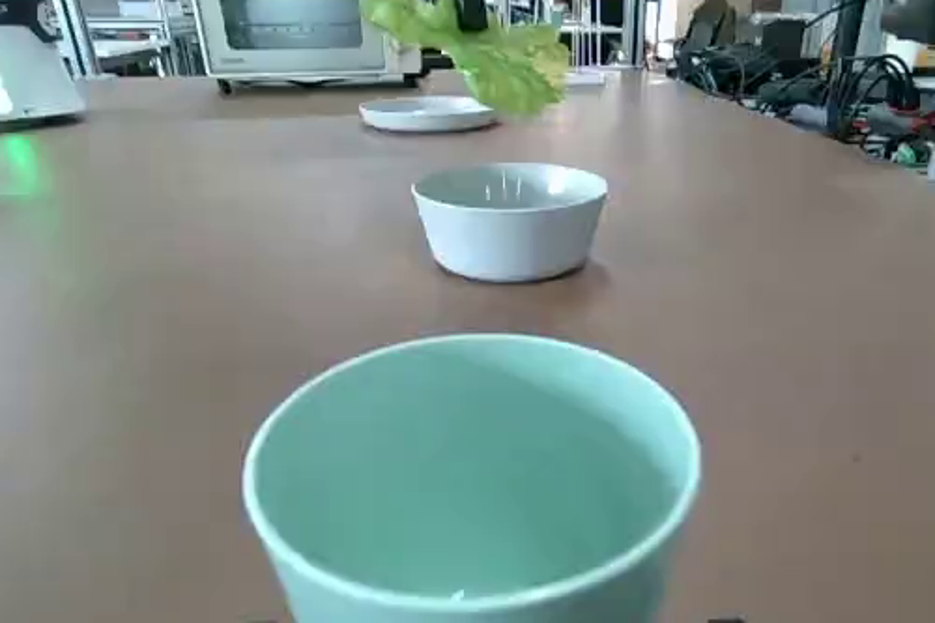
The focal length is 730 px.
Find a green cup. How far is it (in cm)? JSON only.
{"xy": [472, 558], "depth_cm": 17.6}
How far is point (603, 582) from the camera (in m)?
0.10
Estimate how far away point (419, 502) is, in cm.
16.6
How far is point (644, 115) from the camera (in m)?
0.99
